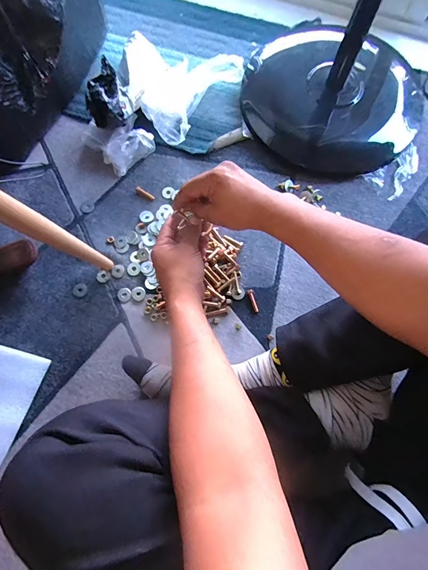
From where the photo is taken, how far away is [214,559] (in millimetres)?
222

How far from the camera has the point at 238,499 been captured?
0.856ft

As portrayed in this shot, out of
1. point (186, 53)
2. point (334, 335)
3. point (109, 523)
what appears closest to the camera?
point (109, 523)

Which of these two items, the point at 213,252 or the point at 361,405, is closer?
the point at 361,405

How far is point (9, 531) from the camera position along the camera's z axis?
0.29 meters

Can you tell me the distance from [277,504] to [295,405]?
176 millimetres

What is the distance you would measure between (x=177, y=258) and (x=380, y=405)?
351mm

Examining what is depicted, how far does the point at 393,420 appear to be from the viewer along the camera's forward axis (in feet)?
1.54

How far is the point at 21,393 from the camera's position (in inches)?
20.80

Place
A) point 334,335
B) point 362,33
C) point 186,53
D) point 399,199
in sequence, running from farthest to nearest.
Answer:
point 186,53 > point 399,199 > point 362,33 > point 334,335

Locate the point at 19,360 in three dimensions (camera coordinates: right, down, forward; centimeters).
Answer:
(-31.8, 12.4, 52.9)

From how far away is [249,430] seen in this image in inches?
12.44

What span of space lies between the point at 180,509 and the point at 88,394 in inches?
12.82

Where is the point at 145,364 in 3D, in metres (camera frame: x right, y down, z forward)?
(-0.102, 0.119, 0.484)

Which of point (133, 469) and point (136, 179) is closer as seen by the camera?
point (133, 469)

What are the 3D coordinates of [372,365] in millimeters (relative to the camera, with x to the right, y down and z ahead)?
(213, 109, 434)

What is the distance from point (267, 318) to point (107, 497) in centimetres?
36.2

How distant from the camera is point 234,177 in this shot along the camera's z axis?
0.41m

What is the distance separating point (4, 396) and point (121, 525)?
0.35m

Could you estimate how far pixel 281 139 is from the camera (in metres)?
0.72

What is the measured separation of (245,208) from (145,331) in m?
0.28

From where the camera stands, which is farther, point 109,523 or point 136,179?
point 136,179

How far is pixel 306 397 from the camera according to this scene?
1.484 ft
